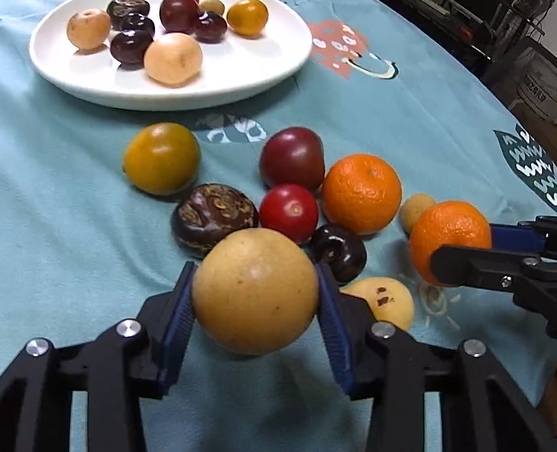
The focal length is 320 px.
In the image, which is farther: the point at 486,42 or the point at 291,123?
the point at 486,42

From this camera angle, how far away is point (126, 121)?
7.31 inches

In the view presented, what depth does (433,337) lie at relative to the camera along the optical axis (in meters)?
0.159

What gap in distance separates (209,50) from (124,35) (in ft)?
0.266

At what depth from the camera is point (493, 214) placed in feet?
0.740

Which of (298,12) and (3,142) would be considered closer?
(3,142)

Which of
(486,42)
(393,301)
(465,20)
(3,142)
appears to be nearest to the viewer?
(393,301)

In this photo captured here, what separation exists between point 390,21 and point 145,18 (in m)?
0.360

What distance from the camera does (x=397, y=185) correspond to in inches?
6.57

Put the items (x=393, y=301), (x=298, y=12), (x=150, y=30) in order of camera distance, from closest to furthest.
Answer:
(x=393, y=301), (x=150, y=30), (x=298, y=12)

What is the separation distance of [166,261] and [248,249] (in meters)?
0.066

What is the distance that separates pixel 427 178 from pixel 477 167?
7.7 centimetres

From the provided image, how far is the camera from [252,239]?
0.339 feet

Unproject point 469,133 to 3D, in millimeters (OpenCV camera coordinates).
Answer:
(206, -91, 283)

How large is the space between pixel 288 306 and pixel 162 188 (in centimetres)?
9.2

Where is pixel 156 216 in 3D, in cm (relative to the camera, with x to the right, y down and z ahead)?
(-6.4, -0.4, 15.8)

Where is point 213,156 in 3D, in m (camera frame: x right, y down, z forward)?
(-0.040, -0.043, 0.189)

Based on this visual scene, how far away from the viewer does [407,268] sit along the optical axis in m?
0.181

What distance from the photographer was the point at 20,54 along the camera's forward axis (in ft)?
0.642

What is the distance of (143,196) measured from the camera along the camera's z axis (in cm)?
16.1

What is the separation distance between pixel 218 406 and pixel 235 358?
2.4 cm

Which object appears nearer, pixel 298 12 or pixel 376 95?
pixel 376 95

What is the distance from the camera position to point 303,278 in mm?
103
